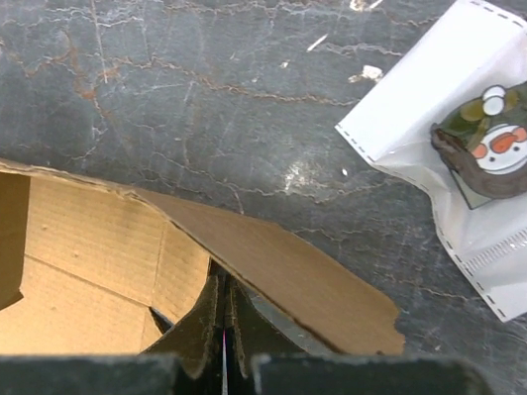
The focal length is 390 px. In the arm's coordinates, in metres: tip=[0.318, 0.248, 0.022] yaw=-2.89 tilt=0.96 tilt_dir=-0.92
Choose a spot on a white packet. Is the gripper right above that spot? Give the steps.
White packet: pixel (474, 147)
Where the gripper would land: (234, 282)
Gap right in the picture ≈ 0.082 m
Gap up in the picture ≈ 0.044 m
Picture right, in the arm's axes = (cos(yaw), sin(yaw)) = (cos(-2.89), sin(-2.89)) = (-0.969, -0.249)
Picture up, in the arm's axes = (-sin(yaw), cos(yaw)) = (0.249, -0.969)
Move = gap right × picture right + gap up × picture up = 0.082 × (-0.969, -0.249) + 0.044 × (0.249, -0.969) = (-0.069, -0.063) m
New position = tip + move = (0.318, 0.248) + (-0.069, -0.063) = (0.249, 0.185) m
Length of the move = √((-0.069)² + (-0.063)²) = 0.093 m
Lined up (within 0.02 m)? 0.093 ≥ 0.02, so no
